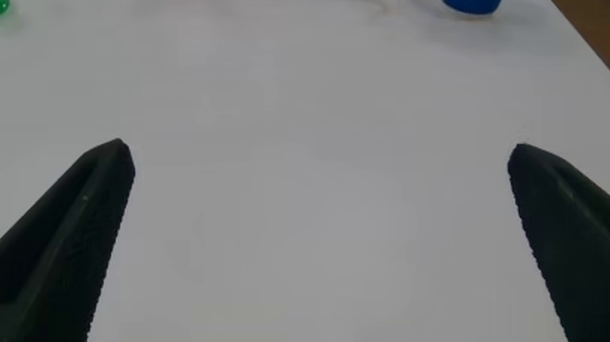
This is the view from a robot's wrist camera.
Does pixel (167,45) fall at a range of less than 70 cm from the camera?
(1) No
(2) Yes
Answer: 2
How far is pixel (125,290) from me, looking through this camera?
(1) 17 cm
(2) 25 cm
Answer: 2
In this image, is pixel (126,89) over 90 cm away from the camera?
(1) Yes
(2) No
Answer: 2
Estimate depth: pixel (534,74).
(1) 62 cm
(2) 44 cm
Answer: 2
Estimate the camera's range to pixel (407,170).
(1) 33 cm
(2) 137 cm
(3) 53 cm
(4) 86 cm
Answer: 1
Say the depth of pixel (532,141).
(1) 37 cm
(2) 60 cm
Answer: 1
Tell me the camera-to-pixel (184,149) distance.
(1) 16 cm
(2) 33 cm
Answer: 2
